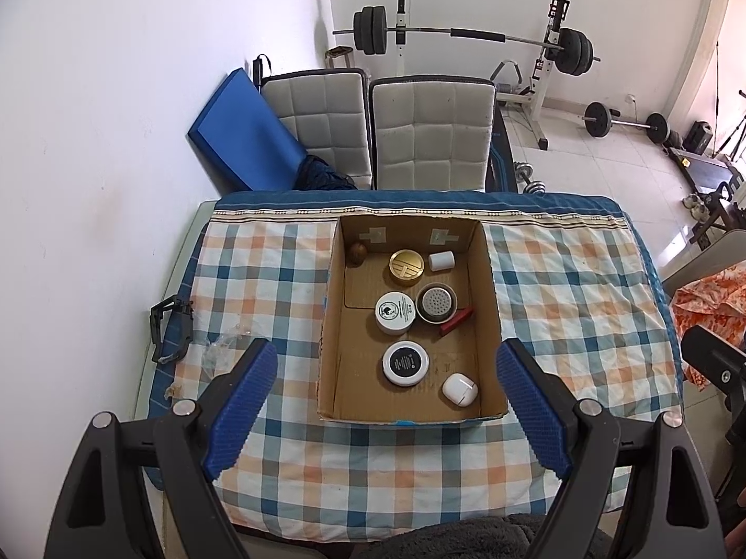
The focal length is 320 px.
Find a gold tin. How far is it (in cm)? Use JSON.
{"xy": [406, 263], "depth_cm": 60.8}
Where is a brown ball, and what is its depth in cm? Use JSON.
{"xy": [357, 253], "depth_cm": 62.5}
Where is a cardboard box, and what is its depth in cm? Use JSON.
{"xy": [354, 388], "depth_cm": 50.7}
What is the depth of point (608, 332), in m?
0.530
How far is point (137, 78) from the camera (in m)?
0.467
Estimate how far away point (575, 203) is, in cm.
69.5
